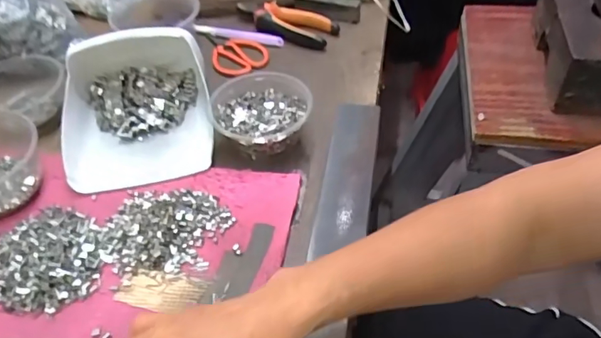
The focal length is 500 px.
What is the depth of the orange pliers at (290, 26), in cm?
69.6
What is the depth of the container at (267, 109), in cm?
54.3
